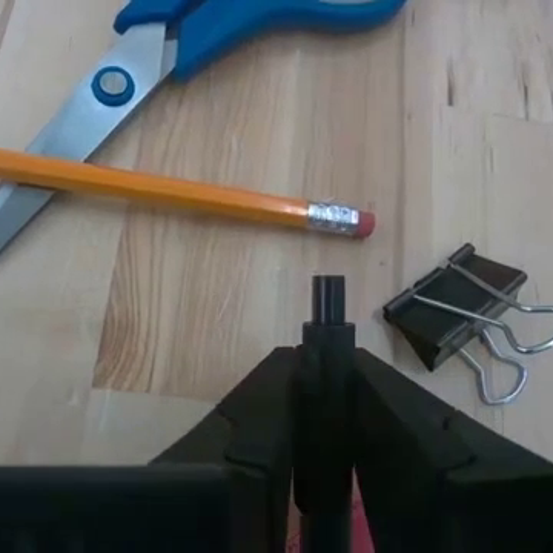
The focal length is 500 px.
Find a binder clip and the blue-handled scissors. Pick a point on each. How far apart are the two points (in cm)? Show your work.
Binder clip: at (446, 312), depth ≈ 12.9 cm
Blue-handled scissors: at (180, 33), depth ≈ 14.2 cm
Difference in the image plane ≈ 10.7 cm
Depth difference = 14.2 − 12.9 = 1.3 cm
Distance = √(difference in the image plane² + depth difference²) = √(10.7² + 1.3²) = 10.8 cm
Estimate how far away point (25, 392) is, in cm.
12.1
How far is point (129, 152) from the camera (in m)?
0.141
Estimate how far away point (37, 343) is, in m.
0.125
